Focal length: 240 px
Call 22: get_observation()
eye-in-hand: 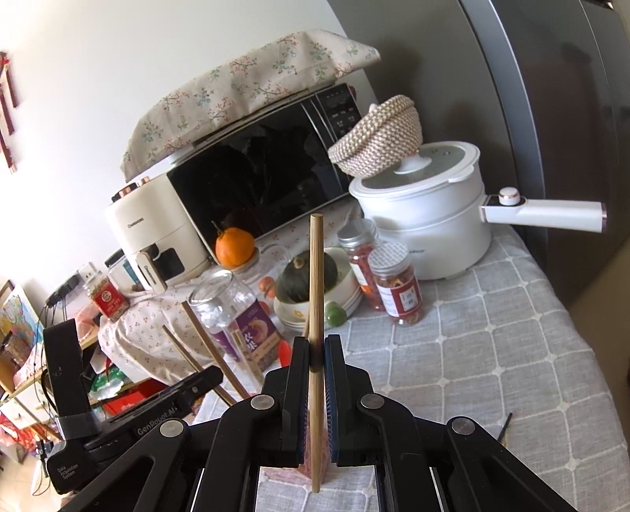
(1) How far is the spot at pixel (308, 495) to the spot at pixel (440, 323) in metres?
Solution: The distance is about 0.299 metres.
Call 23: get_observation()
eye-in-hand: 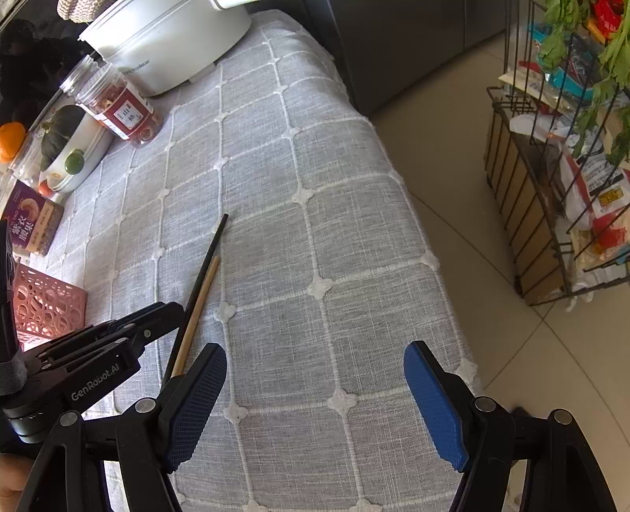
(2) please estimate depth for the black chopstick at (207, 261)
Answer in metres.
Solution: I'd say 0.215 metres.
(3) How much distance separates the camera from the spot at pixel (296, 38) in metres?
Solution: 0.301 metres or so.
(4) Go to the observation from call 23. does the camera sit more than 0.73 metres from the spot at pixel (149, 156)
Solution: no
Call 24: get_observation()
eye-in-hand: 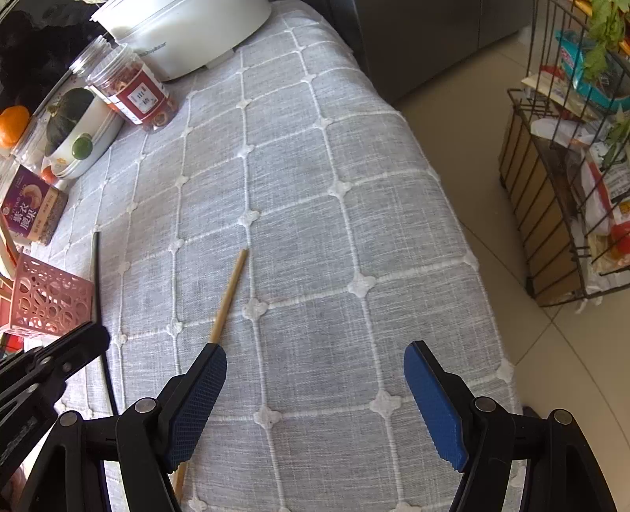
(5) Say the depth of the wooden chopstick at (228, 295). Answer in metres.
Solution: It's about 0.197 metres away.
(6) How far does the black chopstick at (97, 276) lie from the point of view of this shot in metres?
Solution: Its depth is about 0.255 metres.
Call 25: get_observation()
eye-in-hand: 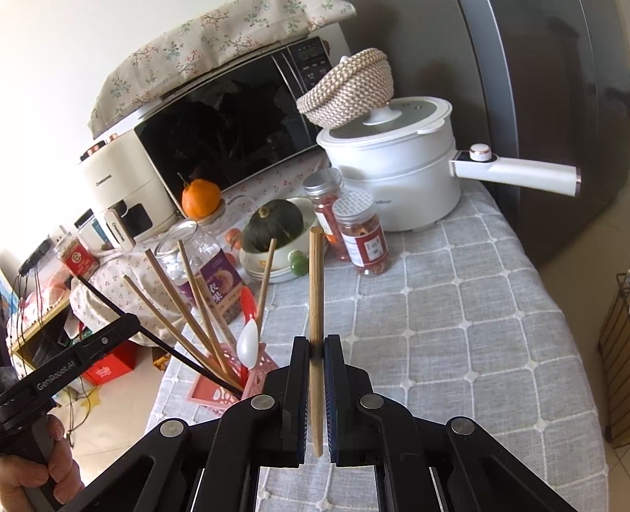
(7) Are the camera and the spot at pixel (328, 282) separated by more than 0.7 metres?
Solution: no
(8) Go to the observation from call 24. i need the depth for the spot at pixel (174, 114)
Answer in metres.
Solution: Roughly 0.302 metres from the viewpoint.
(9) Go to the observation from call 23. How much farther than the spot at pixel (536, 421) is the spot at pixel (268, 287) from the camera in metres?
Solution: Something like 0.136 metres.
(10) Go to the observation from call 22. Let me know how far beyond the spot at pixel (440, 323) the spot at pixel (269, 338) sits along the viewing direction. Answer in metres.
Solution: By about 0.080 metres.
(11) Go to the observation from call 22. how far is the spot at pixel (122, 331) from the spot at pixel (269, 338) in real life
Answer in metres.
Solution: Somewhere around 0.542 metres.
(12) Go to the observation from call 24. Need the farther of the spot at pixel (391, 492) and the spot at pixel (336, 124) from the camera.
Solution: The spot at pixel (336, 124) is deeper.
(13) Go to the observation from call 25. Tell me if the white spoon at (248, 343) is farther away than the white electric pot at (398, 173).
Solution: no
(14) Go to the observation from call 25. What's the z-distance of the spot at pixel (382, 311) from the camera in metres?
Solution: Close to 0.389 metres.
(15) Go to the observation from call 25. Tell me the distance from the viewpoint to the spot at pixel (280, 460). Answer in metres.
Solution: About 0.066 metres from the camera.
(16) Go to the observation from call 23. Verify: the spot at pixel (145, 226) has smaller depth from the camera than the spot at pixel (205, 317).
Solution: no
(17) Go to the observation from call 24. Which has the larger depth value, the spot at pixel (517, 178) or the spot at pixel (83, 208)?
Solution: The spot at pixel (517, 178), I'd say.
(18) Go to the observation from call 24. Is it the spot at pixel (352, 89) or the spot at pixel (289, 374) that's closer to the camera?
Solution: The spot at pixel (289, 374).
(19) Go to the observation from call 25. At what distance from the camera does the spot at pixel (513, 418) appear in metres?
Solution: Somewhere near 0.211 metres.
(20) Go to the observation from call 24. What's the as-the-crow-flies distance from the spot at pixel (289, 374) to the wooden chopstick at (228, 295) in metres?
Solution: Roughly 0.069 metres in a straight line.
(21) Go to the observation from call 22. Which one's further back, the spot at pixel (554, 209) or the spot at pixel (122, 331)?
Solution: The spot at pixel (122, 331) is the farther one.
